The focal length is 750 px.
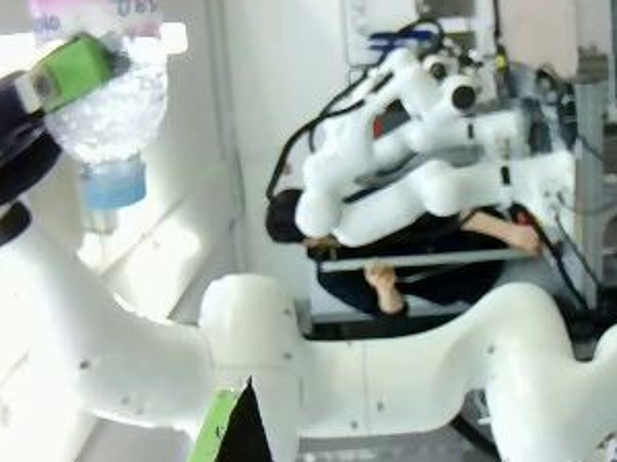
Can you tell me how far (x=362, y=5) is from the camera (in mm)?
6200

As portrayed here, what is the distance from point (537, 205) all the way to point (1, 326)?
6.310 feet

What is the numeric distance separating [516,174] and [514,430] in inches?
48.12

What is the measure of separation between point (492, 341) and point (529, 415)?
0.357ft

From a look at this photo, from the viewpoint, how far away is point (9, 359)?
2.638m

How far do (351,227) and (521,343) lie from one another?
1.228 metres

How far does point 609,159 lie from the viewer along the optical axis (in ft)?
5.821

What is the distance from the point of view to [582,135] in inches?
68.90

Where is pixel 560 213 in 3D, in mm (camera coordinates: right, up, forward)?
(645, 43, 1863)

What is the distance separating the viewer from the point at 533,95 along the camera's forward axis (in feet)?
7.191

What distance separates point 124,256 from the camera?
400.3 cm

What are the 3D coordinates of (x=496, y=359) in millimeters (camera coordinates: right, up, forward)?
(206, -145, 811)

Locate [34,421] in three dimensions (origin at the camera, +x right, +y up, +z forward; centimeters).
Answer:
(-106.9, -73.0, 272.2)

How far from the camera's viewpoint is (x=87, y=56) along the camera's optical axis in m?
0.318

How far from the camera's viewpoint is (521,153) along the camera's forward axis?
2.240m

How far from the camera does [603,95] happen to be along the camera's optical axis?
1.731m

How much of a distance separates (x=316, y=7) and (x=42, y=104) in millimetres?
6220
